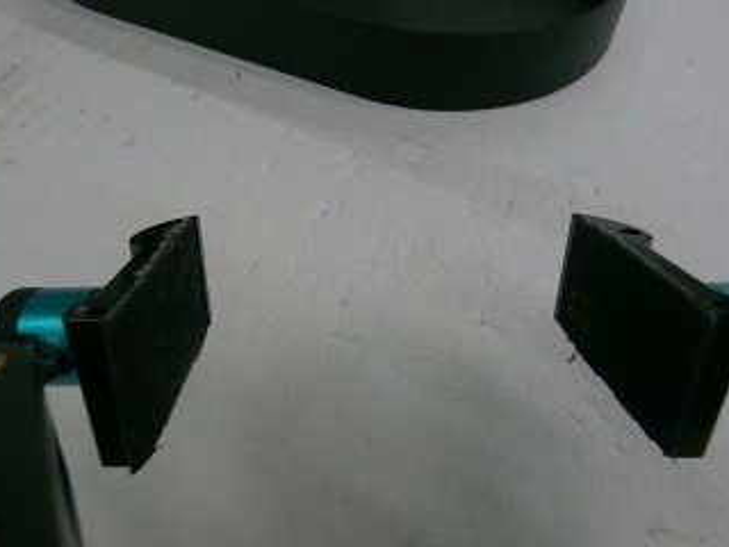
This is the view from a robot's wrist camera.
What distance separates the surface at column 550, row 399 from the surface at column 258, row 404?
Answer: 7.2cm
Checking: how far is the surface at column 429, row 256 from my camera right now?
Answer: 14.8cm
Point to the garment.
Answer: I can't see the garment here.
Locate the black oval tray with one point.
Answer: column 408, row 69
